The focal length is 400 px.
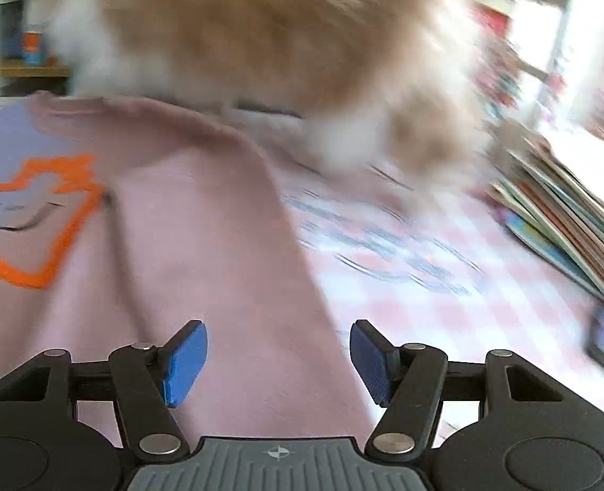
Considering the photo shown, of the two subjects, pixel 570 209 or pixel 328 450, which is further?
pixel 570 209

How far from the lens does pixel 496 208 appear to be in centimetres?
43.5

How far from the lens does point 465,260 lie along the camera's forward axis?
1.089ft

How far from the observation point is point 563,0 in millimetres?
463

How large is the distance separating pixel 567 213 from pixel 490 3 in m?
0.42

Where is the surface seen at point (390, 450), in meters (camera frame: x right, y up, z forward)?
(0.014, -0.032, 0.056)

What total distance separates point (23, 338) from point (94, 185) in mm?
164

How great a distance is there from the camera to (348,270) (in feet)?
0.95

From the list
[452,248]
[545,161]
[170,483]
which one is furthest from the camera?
[545,161]

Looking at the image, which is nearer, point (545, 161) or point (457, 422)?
point (457, 422)

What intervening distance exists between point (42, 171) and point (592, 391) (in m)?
0.49

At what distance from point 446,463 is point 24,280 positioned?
9.55 inches

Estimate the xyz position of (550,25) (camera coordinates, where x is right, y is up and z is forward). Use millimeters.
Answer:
(449, 382, 523)

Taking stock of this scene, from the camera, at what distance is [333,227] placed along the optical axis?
332 millimetres

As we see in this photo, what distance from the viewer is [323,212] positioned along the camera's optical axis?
349mm

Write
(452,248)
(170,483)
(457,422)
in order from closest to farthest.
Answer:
1. (170,483)
2. (457,422)
3. (452,248)

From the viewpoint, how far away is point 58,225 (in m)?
0.25

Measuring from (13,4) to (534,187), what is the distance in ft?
2.69

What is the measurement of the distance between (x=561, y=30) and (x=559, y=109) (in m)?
0.14

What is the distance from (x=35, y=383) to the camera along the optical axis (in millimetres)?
71

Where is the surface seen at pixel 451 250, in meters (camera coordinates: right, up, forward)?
(0.133, -0.005, 0.339)

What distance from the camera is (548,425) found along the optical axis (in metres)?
0.06

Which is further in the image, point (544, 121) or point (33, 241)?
point (544, 121)
